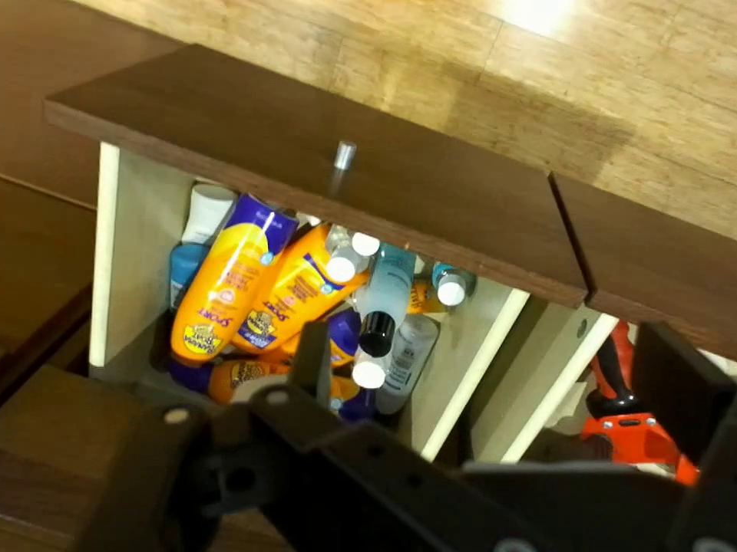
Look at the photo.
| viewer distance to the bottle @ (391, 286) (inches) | 18.6 |
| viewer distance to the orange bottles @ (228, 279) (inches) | 19.7 |
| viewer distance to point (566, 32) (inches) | 43.0 |
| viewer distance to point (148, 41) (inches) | 45.0 |
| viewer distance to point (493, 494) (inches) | 3.4 |
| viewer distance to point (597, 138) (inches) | 46.6 |
